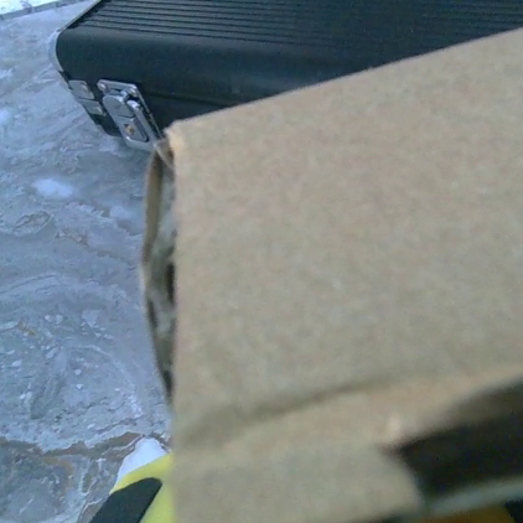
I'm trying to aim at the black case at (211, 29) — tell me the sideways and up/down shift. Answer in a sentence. Shift it 5.2cm left and 6.6cm up.
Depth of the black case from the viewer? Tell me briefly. 21.8cm or so.
